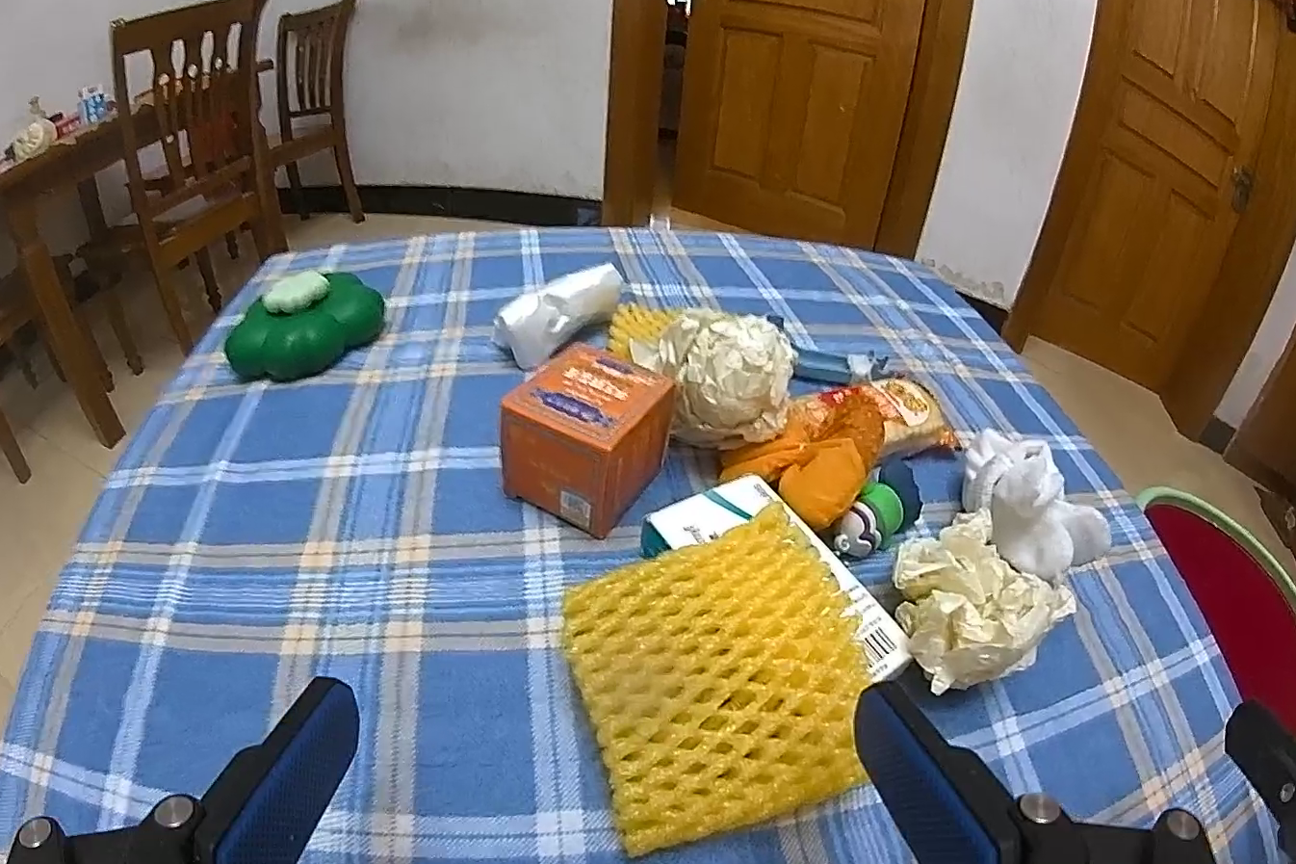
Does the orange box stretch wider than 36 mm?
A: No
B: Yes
B: Yes
